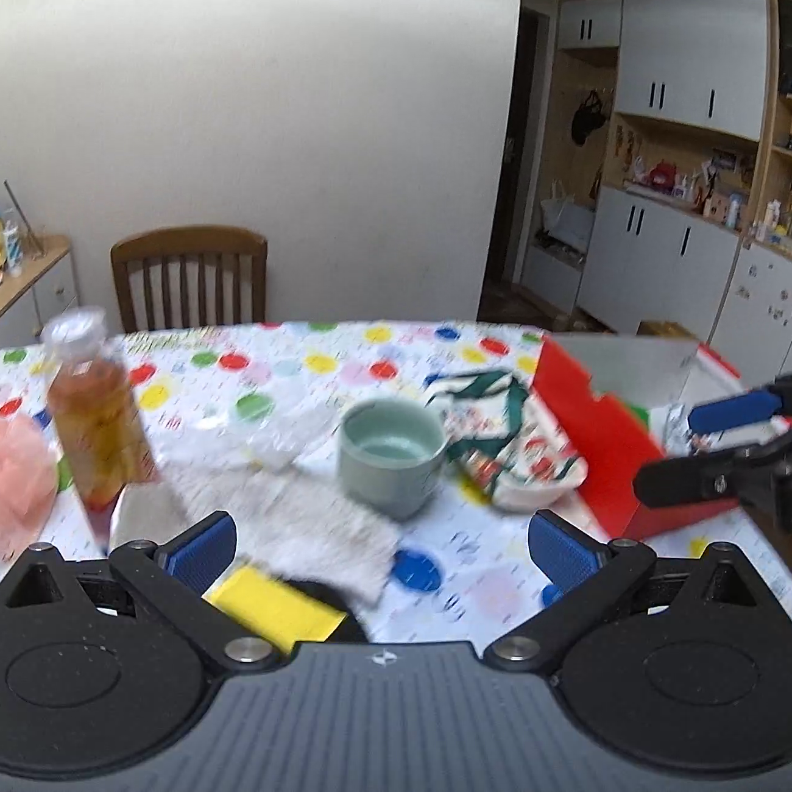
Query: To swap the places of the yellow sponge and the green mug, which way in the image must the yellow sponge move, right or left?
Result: right
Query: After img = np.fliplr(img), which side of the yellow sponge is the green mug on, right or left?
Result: left
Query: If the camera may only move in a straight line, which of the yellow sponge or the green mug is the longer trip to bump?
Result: the green mug
